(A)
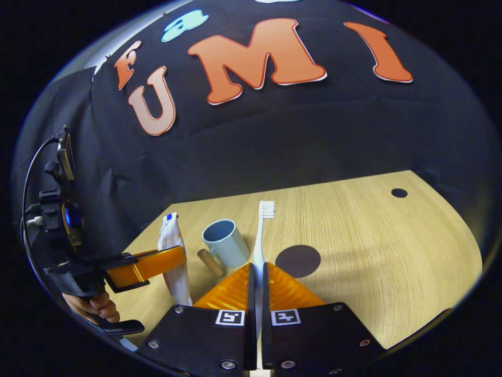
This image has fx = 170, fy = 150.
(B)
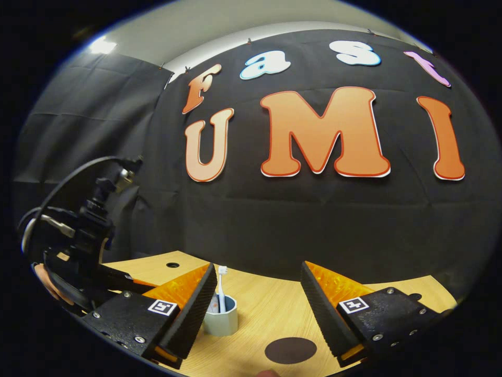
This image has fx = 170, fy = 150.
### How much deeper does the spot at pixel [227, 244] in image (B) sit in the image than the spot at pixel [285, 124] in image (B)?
Estimated 124 millimeters.

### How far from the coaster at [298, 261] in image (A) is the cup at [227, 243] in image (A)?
Best guess: 143 millimeters.

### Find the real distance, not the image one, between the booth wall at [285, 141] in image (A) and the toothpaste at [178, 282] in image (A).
471 millimeters or so.

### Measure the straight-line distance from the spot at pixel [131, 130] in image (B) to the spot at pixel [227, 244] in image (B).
approx 903 millimeters

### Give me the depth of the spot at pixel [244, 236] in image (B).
It's roughly 527 millimeters from the lens.

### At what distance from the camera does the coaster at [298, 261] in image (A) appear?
Maybe 285 millimeters.

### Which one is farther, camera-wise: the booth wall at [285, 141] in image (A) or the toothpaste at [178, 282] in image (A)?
The booth wall, I'd say.

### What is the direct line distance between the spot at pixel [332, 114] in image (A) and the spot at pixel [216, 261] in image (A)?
Close to 510 millimeters.

